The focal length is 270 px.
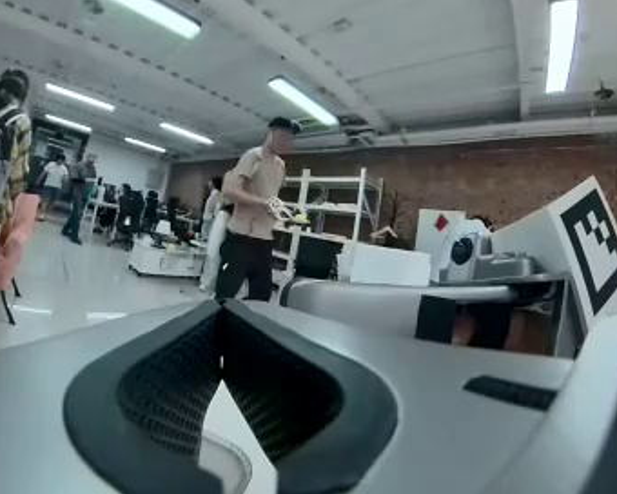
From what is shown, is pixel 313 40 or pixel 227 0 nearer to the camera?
pixel 227 0

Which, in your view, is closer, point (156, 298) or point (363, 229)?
point (156, 298)

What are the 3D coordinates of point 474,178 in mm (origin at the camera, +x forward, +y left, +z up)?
(3572, -2244, 767)

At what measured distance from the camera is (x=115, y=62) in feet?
8.042

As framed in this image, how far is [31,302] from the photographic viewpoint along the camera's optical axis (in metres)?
1.549

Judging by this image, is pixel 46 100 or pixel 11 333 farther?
pixel 46 100

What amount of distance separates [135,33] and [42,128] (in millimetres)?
3651

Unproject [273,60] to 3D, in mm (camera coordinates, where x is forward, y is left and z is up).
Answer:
(2714, 305, 2140)

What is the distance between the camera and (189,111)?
442.7 cm

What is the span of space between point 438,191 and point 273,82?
8.764ft

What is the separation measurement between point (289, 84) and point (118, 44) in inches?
90.71

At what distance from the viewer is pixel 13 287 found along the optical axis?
1.546 metres

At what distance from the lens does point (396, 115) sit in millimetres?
3976

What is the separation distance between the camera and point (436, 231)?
10.920ft

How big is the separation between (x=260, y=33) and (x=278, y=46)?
25.2cm

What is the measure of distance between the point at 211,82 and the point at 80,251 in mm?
3274

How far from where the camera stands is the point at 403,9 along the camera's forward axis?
1824 millimetres

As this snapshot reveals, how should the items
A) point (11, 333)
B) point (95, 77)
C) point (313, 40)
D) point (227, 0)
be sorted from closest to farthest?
point (11, 333) → point (227, 0) → point (313, 40) → point (95, 77)

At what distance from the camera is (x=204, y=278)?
360.9 centimetres

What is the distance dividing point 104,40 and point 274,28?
2.288 m

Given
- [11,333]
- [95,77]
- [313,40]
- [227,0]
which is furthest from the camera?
[95,77]

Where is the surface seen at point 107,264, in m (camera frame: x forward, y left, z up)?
(3.247, 2.716, -0.402)

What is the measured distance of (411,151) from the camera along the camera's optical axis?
4033mm
